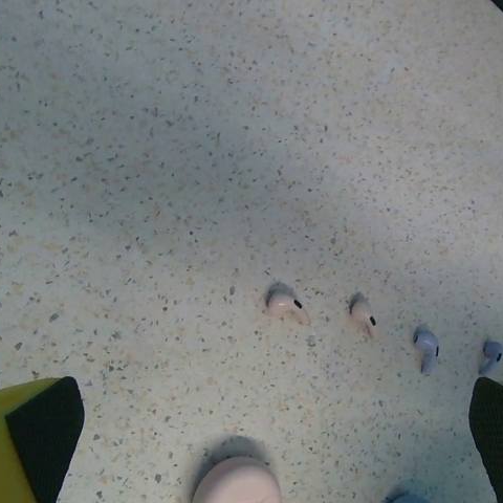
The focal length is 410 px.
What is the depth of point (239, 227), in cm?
25.3
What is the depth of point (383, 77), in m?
0.341
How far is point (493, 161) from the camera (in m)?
0.403
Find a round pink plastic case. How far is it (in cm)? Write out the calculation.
Position in the image: (237, 484)
Endpoints: (201, 479), (276, 479)
Apparent size = 276 - 201 = 75 px
True size ≈ 4.1 cm
Depth = focal length × true size / apparent size = 410 × 4.1 / 75 = 22.4 cm
